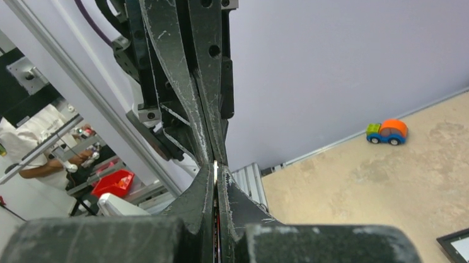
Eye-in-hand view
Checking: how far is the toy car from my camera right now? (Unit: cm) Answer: Measured from the camera, the toy car is 73.8 centimetres away.
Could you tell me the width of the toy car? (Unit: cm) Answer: To fit around the toy car, the fingers should spread 6.2 centimetres.
